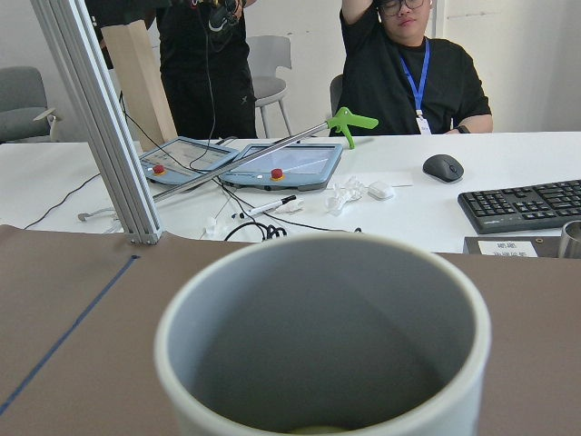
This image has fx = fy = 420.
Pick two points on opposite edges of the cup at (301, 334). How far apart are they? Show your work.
True size ≈ 7.9 cm
Edge pixels: (156, 334), (490, 334)
Size in pixels = 490 - 156 = 334 px
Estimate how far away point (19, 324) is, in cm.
62.3
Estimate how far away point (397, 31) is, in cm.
140.6
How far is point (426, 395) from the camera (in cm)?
13.2
